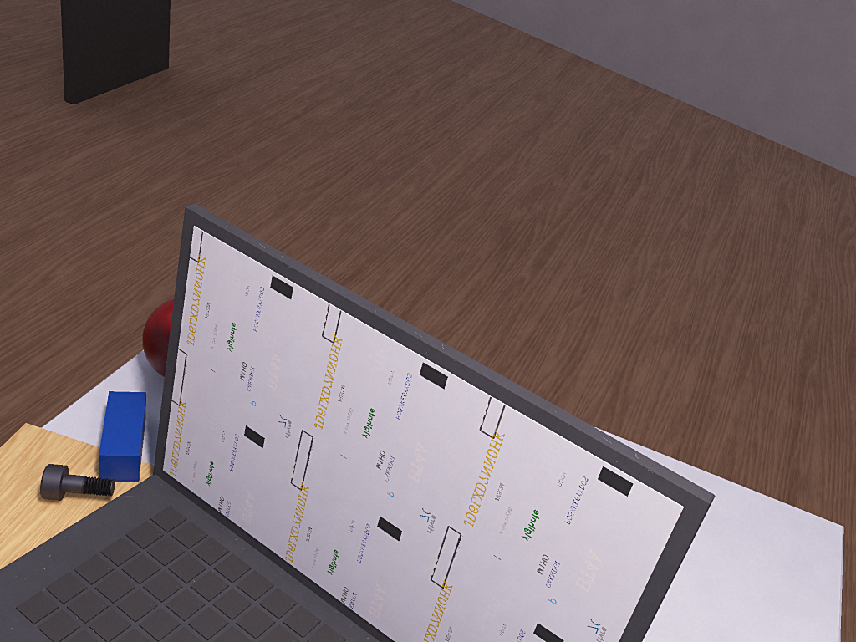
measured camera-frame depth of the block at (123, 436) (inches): 24.7
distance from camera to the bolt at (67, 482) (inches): 23.4
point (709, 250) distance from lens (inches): 99.2
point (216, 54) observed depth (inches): 121.1
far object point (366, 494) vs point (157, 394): point (157, 394)
